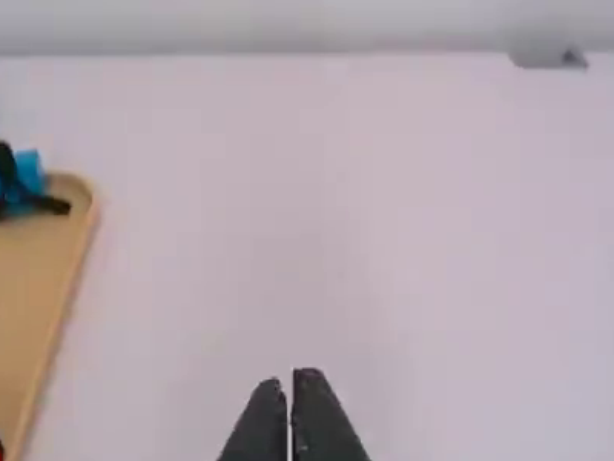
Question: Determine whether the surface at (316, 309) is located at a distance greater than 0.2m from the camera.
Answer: Yes.

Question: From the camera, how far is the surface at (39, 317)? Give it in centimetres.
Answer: 30.1cm.

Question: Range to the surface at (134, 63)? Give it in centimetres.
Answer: 50.5cm.

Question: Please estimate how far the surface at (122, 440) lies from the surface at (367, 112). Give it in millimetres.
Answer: 295mm.

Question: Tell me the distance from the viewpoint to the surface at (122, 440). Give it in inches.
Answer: 10.2in.

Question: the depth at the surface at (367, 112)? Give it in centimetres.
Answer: 45.7cm.

